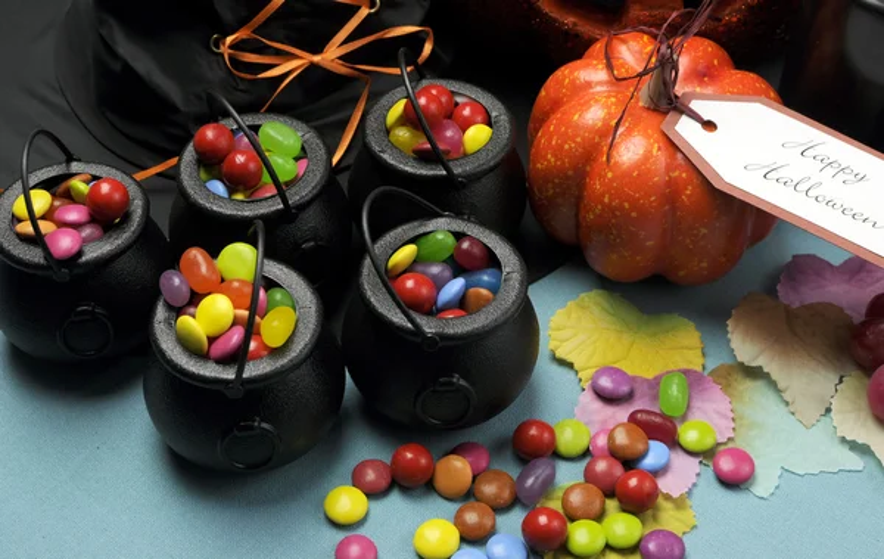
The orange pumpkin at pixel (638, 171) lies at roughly 605 millimeters from the camera.
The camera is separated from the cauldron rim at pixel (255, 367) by 546 millimeters.
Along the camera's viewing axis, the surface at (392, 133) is 617 millimeters out.
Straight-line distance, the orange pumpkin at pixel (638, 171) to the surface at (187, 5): 200 millimeters.
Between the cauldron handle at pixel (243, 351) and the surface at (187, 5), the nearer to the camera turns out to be the cauldron handle at pixel (243, 351).
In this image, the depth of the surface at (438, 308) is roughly 572 millimeters.
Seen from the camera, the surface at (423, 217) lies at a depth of 610 millimeters.
